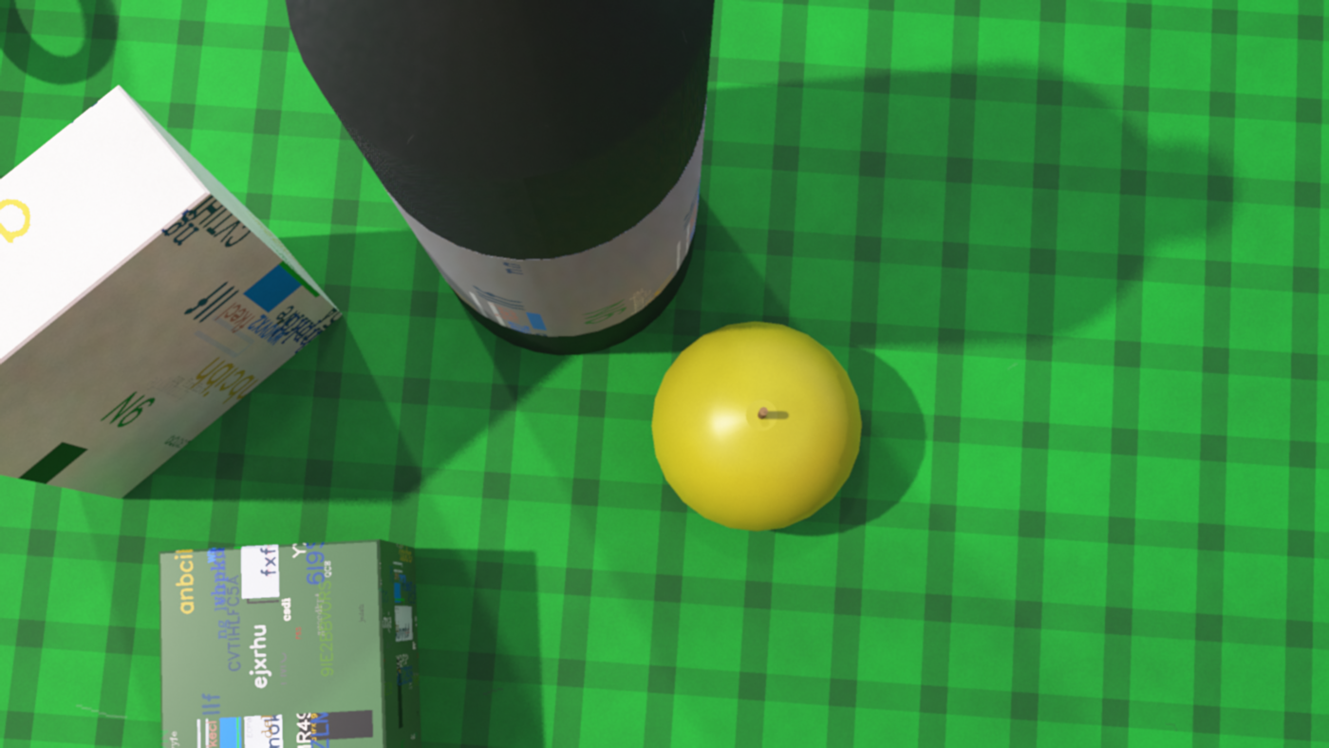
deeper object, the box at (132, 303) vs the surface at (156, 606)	the surface at (156, 606)
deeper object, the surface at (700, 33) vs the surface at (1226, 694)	the surface at (1226, 694)
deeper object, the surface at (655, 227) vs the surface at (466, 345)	the surface at (466, 345)
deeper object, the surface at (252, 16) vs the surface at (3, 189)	the surface at (252, 16)
